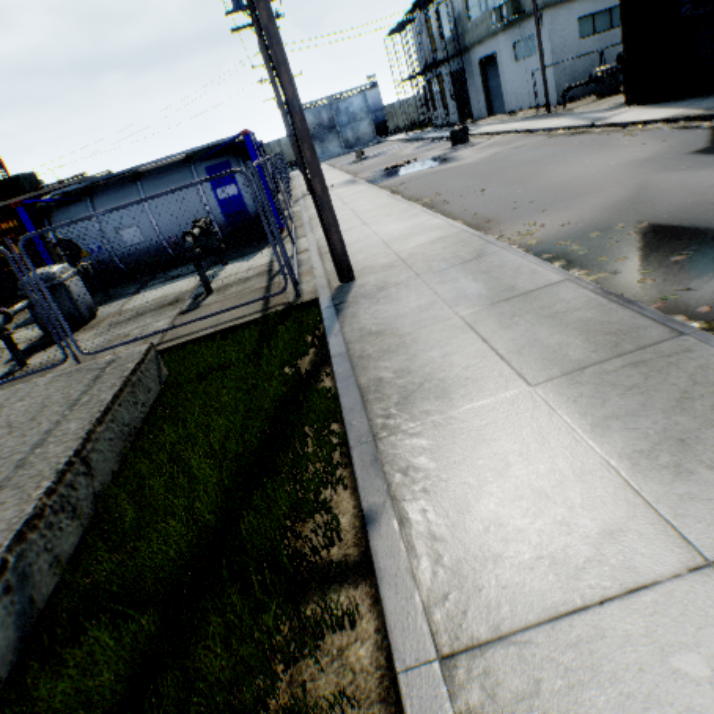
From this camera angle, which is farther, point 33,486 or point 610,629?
point 33,486

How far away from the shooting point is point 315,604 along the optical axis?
3.01m

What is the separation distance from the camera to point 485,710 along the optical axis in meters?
2.07

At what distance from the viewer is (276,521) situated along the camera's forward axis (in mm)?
3606

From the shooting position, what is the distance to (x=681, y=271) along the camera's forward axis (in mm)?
5498

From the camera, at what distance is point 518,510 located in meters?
2.94

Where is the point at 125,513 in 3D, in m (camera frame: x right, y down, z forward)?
(-1.88, 1.27, 4.18)

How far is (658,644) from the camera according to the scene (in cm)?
209

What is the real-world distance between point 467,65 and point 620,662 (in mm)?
43416

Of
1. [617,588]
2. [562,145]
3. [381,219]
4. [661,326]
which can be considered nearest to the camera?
[617,588]

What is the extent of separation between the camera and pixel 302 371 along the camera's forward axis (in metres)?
6.06

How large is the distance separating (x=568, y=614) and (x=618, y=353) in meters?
2.44

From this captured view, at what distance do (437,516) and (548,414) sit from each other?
1.19 meters

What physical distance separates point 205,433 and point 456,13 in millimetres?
41458

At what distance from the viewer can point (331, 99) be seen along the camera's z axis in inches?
2242

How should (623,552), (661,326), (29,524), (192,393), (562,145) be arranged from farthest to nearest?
1. (562,145)
2. (192,393)
3. (661,326)
4. (29,524)
5. (623,552)

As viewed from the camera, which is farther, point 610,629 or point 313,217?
point 313,217

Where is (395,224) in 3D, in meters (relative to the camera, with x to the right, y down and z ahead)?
(0.89, -3.06, 11.46)

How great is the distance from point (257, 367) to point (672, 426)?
4.37 metres

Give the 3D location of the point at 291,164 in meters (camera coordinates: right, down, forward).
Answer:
(-7.69, -22.90, 59.27)

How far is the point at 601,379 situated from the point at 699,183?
21.5ft

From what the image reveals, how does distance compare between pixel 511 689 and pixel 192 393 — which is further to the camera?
pixel 192 393

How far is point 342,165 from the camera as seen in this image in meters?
38.8
